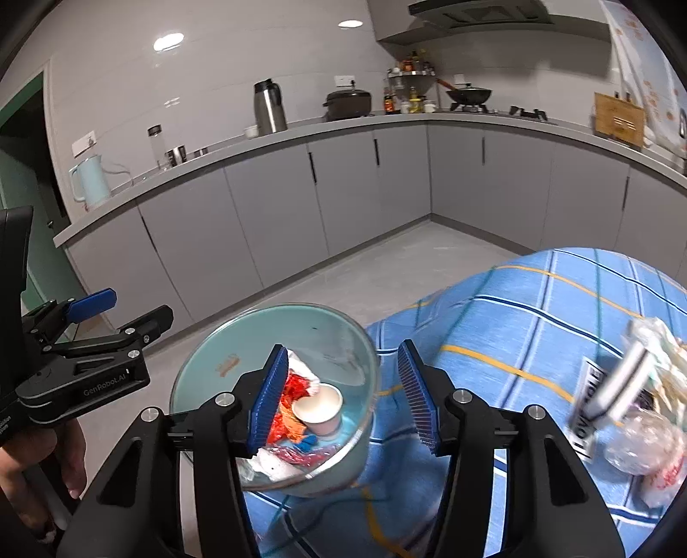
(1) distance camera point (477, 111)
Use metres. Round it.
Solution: Point (477, 111) lies at roughly 1.24m from the camera.
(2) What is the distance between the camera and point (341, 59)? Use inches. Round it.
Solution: Point (341, 59) sits 57in from the camera.
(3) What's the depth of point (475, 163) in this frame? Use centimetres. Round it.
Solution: Relative to the camera, point (475, 163) sits at a depth of 128cm.
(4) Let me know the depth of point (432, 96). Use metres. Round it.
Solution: The camera is separated from point (432, 96) by 1.74m.
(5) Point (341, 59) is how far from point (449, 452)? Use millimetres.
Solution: Going straight from point (449, 452) to point (341, 59) covers 2172mm.
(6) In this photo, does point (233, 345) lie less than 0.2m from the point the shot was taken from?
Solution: no
